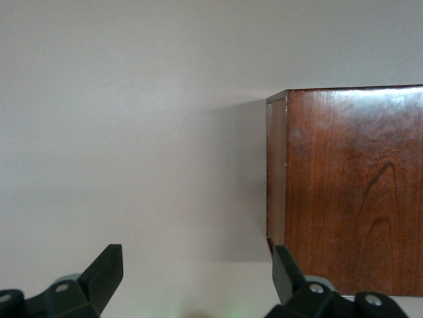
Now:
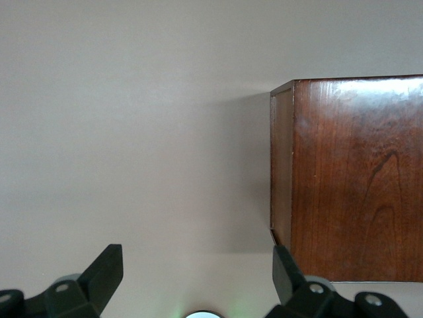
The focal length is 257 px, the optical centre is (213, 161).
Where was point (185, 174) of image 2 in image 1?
[180, 182]
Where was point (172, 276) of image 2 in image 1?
[168, 284]
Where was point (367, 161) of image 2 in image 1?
[362, 173]
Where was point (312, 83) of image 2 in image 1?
[305, 94]
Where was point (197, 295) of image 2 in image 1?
[192, 304]
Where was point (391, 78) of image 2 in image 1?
[387, 88]
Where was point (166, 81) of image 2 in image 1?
[161, 87]
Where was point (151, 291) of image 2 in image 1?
[146, 299]
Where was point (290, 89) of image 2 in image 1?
[284, 99]
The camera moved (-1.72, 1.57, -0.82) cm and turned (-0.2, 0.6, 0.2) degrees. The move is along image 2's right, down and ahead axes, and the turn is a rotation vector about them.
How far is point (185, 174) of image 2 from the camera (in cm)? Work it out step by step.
Same point in image 1: (180, 182)
Lens distortion: small
Without the rotation = (180, 182) rotated by (0.2, -0.6, -0.2) degrees = (177, 181)
Shift in x = 177 - 185 = -8 px, too small to triangulate
Depth ≈ 63.9 cm
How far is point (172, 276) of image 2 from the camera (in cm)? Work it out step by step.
Same point in image 1: (168, 284)
Lens distortion: small
Without the rotation = (168, 284) rotated by (0.2, -0.6, -0.2) degrees = (166, 283)
Shift in y = 283 - 276 = 7 px, too small to triangulate
Depth ≈ 69.2 cm
